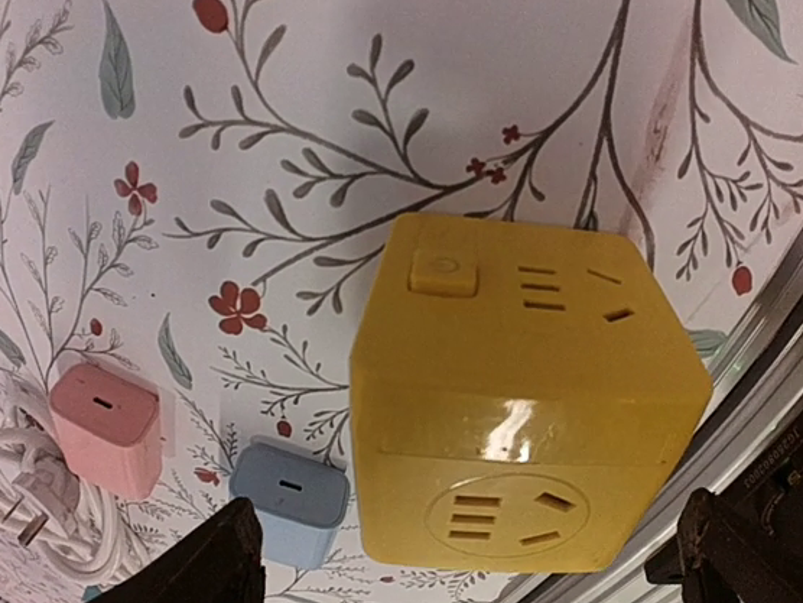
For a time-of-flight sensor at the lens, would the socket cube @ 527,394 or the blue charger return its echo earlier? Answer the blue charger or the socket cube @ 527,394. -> The socket cube
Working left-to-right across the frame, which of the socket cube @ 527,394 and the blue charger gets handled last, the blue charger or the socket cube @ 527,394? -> The socket cube
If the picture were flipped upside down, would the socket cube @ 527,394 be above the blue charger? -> No
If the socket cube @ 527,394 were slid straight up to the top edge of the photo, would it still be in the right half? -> Yes
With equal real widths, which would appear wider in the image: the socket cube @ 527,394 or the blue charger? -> The socket cube
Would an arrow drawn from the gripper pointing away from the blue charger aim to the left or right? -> Right
